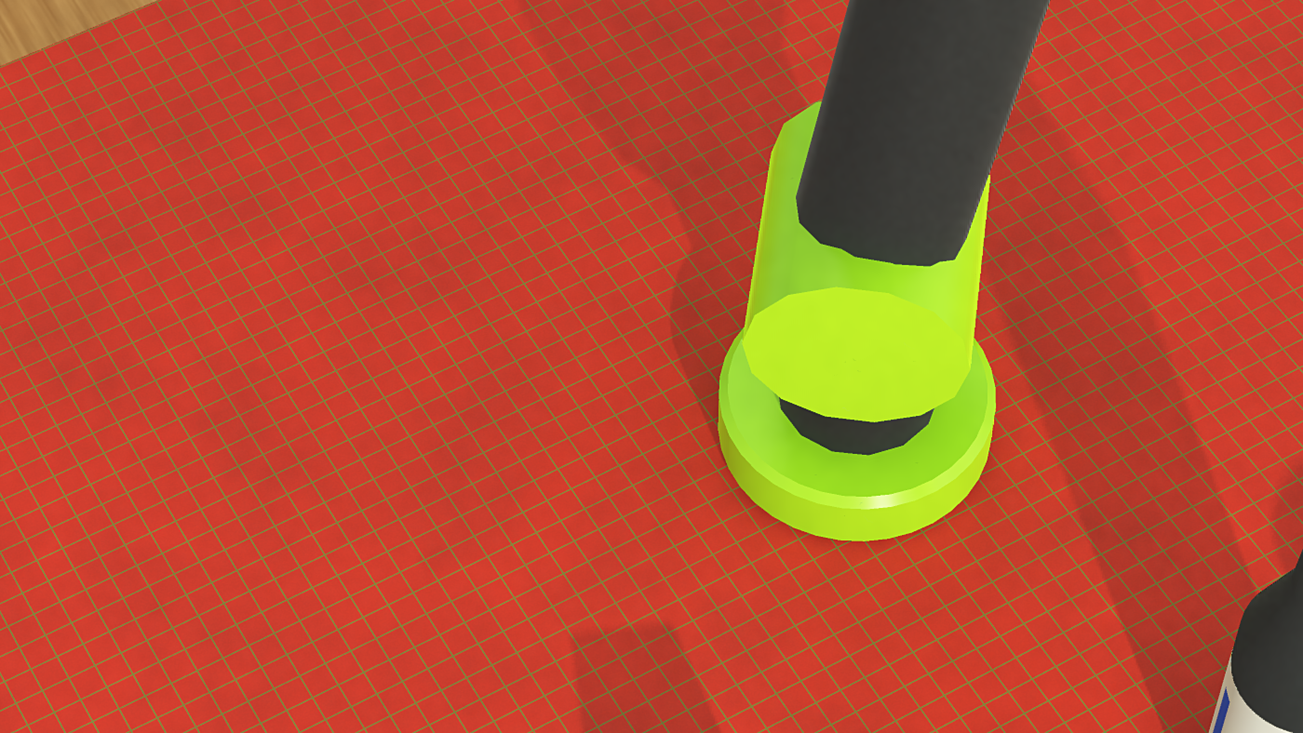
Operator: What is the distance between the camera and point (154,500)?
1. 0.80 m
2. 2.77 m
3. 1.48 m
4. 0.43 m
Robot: 3. 1.48 m
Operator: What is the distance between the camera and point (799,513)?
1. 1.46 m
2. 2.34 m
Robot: 1. 1.46 m
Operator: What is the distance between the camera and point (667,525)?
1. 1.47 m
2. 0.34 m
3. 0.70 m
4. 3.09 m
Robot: 1. 1.47 m
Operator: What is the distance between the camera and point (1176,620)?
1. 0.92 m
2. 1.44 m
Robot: 2. 1.44 m
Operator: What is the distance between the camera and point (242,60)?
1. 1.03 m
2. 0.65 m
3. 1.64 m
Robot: 3. 1.64 m
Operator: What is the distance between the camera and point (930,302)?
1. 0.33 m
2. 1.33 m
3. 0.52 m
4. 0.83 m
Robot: 2. 1.33 m
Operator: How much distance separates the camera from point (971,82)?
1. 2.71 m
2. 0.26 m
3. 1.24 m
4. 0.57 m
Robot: 3. 1.24 m
